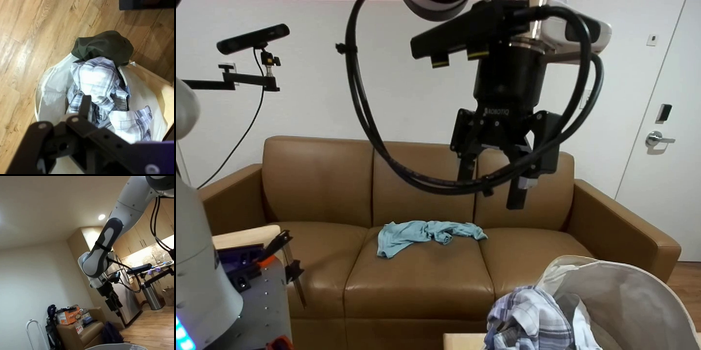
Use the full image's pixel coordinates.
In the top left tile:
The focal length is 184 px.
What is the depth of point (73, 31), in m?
1.193
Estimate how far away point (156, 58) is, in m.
1.167
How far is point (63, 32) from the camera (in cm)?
120.3
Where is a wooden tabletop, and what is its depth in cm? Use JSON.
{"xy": [173, 99], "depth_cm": 74.0}
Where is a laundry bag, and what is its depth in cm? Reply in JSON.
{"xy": [54, 88], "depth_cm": 52.6}
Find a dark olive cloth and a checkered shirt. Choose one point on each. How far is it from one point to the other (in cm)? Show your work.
Dark olive cloth: pixel (109, 45), depth ≈ 44.8 cm
Checkered shirt: pixel (98, 80), depth ≈ 40.3 cm
Offset in the image plane ≈ 8.9 cm
Depth offset = 44.8 - 40.3 = 4.5 cm
Distance = sqrt(offset in the image plane^2 + depth offset^2) = sqrt(8.9^2 + 4.5^2) = 10.0 cm
